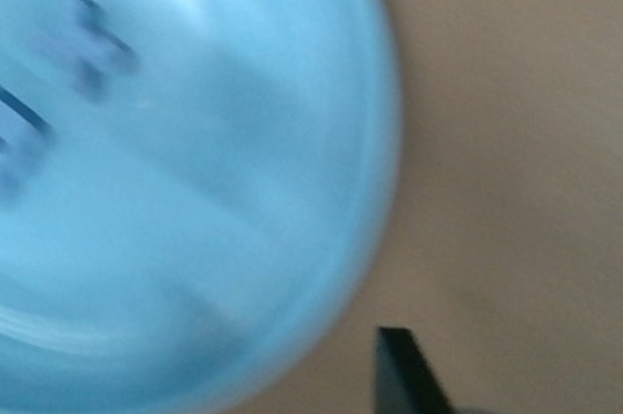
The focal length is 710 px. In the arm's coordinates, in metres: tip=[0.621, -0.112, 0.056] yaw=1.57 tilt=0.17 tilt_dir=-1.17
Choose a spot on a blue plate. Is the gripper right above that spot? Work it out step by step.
Blue plate: pixel (57, 73)
Where the gripper would land: (212, 285)
Gap right in the picture ≈ -0.047 m
Gap up in the picture ≈ 0.064 m
Picture right, in the arm's axes = (cos(yaw), sin(yaw)) = (cos(1.57), sin(1.57)) = (0.001, 1.000)
Picture up, in the arm's axes = (-sin(yaw), cos(yaw)) = (-1.000, 0.001)
Move = gap right * picture right + gap up * picture up = -0.047 * (0.001, 1.000) + 0.064 * (-1.000, 0.001) = (-0.064, -0.047) m
New position = tip + move = (0.621, -0.112) + (-0.064, -0.047) = (0.557, -0.159) m
Distance to move = sqrt((-0.064)^2 + (-0.047)^2) = 0.079 m
Lined up (within 0.02 m)? 0.079 >= 0.02, so no
